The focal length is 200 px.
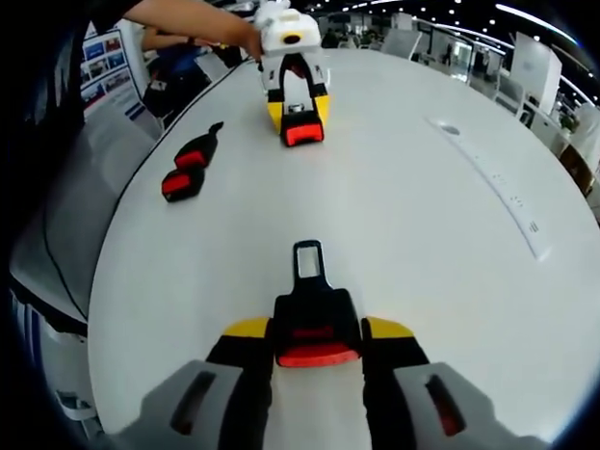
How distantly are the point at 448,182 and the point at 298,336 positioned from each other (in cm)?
21.5

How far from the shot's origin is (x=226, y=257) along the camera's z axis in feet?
0.535

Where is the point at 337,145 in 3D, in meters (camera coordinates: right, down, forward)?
(0.046, -0.098, 0.236)

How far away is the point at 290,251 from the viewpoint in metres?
0.159

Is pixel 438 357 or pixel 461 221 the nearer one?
pixel 438 357

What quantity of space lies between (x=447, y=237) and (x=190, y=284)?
0.227 metres

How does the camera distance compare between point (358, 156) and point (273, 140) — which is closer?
point (358, 156)

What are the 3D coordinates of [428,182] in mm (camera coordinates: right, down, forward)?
(136, -46, 183)

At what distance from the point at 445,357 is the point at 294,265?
0.131 meters

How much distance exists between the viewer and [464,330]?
0.096 metres

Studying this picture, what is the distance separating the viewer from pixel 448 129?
0.251 meters

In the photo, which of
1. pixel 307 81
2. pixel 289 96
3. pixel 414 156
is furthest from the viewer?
pixel 289 96

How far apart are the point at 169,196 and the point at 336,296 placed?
0.215 meters

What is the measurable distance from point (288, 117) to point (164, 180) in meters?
0.177

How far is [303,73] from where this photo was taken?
25.5 centimetres

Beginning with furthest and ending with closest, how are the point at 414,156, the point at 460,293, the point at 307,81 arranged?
1. the point at 307,81
2. the point at 414,156
3. the point at 460,293

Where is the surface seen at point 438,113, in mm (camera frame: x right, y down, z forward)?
(275, -230, 293)

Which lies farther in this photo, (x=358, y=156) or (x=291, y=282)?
(x=358, y=156)

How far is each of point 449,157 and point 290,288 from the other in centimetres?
25.3

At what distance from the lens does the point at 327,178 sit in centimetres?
20.2

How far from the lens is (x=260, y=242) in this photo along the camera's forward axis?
168 mm

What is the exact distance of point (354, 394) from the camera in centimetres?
9.0

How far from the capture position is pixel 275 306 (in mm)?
112
